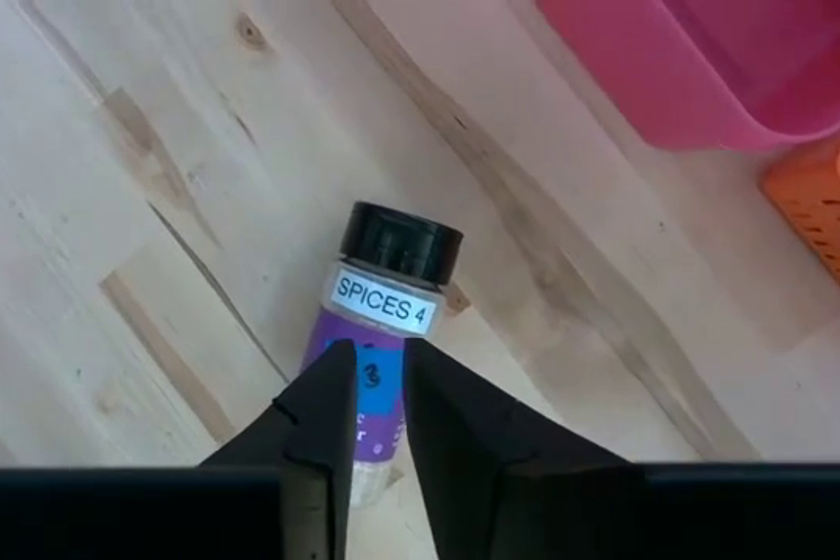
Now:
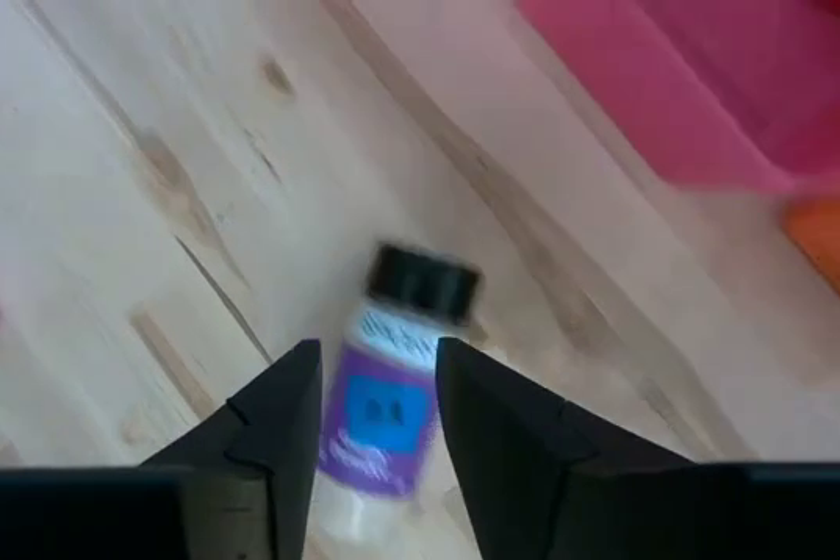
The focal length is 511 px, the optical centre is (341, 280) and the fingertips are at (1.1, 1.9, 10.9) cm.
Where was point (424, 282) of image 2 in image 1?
[401, 240]
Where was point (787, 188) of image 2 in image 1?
[770, 148]
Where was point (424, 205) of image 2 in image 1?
[404, 167]
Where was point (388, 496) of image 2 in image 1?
[366, 460]
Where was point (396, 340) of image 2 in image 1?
[372, 300]
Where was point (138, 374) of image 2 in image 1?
[111, 341]
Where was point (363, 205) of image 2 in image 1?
[341, 165]
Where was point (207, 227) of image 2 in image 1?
[180, 190]
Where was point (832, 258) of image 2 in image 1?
[809, 216]
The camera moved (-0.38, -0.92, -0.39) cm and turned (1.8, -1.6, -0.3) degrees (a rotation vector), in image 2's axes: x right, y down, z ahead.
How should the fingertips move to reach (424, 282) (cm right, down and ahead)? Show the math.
In image 1: (401, 240)
Lens distortion: small
Without the rotation = (401, 240) rotated by (-1.8, 1.6, 0.3) degrees = (416, 256)
Parallax in y = 256 - 282 = -26 px
Pixels from centre = 256 - 280 = -24 px
Depth = (focal length * move down - pixels from centre * move ahead) / parallax = (511 * (-0.92) - (-24) * (-0.39)) / (-26) = (-470.12 - 9.36) / (-26) = -479.48 / (-26) = 18.4 cm
Right of the camera = (x - centre x) * depth / focal length = (424 - 341) * 18.4 / 511 = 3.0 cm
Down from the camera = (y - centre y) * depth / focal length = (282 - 280) * 18.4 / 511 = 0.1 cm
Offset = (right, down, depth) - fingertips = (3.0, 0.1, 18.4) - (1.1, 1.9, 10.9) = (1.9, -1.8, 7.5) cm
Between the fingers? no
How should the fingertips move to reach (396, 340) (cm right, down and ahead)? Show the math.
In image 1: (372, 300)
Lens distortion: small
Without the rotation = (372, 300) rotated by (-1.8, 1.6, 0.3) degrees = (386, 316)
Parallax in y = 316 - 340 = -24 px
Pixels from centre = 316 - 280 = 36 px
Depth = (focal length * move down - pixels from centre * move ahead) / parallax = (511 * (-0.92) - 36 * (-0.39)) / (-24) = (-470.12 - (-14.04)) / (-24) = -456.08 / (-24) = 19.0 cm
Right of the camera = (x - centre x) * depth / focal length = (396 - 341) * 19.0 / 511 = 2.0 cm
Down from the camera = (y - centre y) * depth / focal length = (340 - 280) * 19.0 / 511 = 2.2 cm
Offset = (right, down, depth) - fingertips = (2.0, 2.2, 19.0) - (1.1, 1.9, 10.9) = (0.9, 0.3, 8.1) cm
Between the fingers? no
